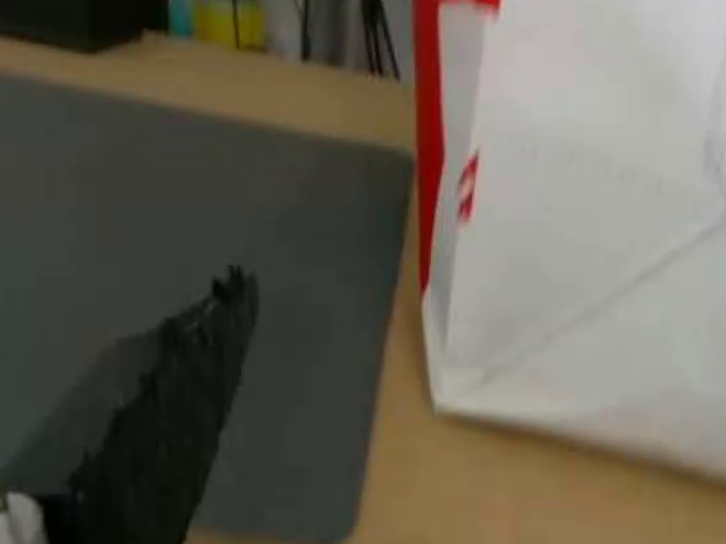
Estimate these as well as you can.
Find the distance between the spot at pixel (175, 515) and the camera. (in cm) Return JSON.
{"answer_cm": 9.8}
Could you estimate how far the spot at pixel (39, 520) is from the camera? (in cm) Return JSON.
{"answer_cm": 7.7}
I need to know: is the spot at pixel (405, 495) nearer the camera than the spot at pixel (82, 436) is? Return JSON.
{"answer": false}
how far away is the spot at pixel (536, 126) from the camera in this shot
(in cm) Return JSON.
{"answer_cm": 20.9}
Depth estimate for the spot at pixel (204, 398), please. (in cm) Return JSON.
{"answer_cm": 10.9}
